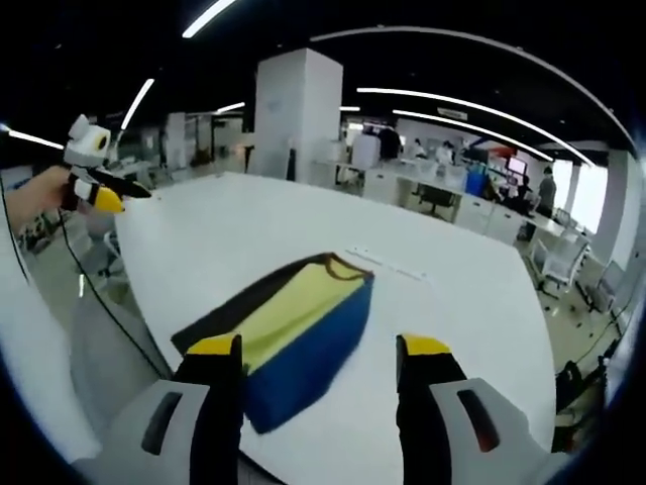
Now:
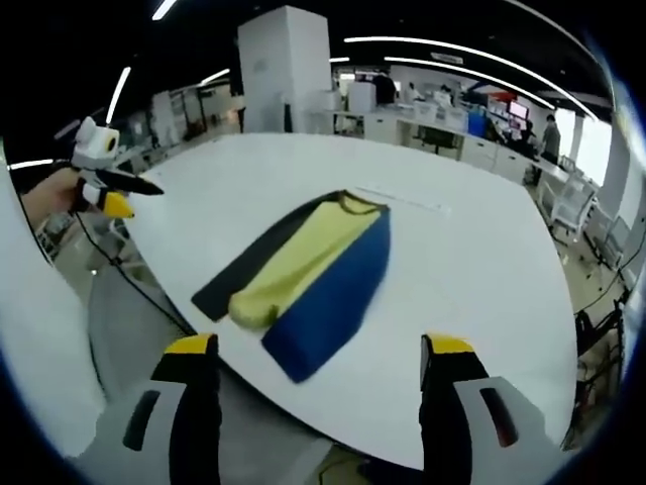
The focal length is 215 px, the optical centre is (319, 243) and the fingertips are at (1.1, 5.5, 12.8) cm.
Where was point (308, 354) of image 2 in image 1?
[274, 409]
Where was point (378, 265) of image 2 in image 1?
[353, 334]
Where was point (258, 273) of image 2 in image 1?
[237, 327]
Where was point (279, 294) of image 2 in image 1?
[253, 352]
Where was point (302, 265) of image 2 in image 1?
[279, 326]
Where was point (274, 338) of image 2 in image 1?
[244, 392]
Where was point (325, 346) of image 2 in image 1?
[292, 403]
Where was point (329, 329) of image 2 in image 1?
[298, 389]
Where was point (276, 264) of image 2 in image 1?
[253, 322]
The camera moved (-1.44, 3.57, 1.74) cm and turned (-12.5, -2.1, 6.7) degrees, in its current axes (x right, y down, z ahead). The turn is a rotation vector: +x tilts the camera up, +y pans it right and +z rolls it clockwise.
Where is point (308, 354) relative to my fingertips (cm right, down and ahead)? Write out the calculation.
Same point in image 1: (274, 409)
Lens distortion: too large to triangulate
Depth by eye ≈ 26.4 cm
Right of the camera ≈ -1.5 cm
Down from the camera ≈ 15.0 cm
From the fingertips = (right, down, depth) − fingertips = (-1.5, 15.0, 26.4) − (1.1, 5.5, 12.8) = (-2.6, 9.5, 13.6) cm
If I closed now, would that point be between the fingertips? no
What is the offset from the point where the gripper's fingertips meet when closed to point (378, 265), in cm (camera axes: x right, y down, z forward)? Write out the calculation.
Same point in image 1: (353, 334)
Lens distortion: too large to triangulate
Depth by eye ≈ 37.6 cm
Right of the camera ≈ 10.6 cm
Down from the camera ≈ 3.9 cm
From the fingertips = (right, down, depth) − fingertips = (10.6, 3.9, 37.6) − (1.1, 5.5, 12.8) = (9.5, -1.6, 24.8) cm
If I closed now, would that point be between the fingertips? no
